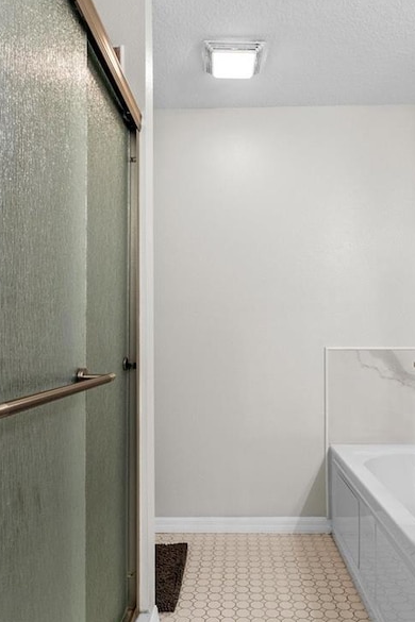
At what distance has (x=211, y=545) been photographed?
124 inches

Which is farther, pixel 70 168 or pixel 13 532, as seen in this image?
pixel 70 168

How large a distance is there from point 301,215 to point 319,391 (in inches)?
38.7

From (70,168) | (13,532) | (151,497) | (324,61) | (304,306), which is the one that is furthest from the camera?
(304,306)

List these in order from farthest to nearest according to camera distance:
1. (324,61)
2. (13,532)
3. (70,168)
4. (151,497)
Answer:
(324,61) → (151,497) → (70,168) → (13,532)

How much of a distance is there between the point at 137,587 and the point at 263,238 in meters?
1.92

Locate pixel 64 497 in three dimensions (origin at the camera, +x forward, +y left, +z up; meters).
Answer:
(1.31, 0.30, -0.39)

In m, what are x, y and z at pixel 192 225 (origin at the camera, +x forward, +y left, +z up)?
(3.43, 0.08, 0.47)

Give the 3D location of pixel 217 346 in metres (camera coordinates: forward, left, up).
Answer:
(3.41, -0.06, -0.19)

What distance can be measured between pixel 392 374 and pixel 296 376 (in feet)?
1.73

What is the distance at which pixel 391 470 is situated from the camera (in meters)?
3.11

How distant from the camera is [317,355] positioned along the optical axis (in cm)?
339

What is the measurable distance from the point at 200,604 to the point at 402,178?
2.39 meters

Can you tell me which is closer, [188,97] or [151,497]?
[151,497]

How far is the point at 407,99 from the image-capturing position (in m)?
3.29

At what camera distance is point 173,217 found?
344 cm

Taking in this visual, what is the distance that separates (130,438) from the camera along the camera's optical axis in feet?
7.14

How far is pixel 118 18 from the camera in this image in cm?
220

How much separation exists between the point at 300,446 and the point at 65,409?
2270mm

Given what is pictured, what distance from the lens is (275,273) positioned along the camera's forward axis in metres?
3.41

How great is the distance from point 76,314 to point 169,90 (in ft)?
6.97

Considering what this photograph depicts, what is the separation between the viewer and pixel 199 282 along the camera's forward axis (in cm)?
343
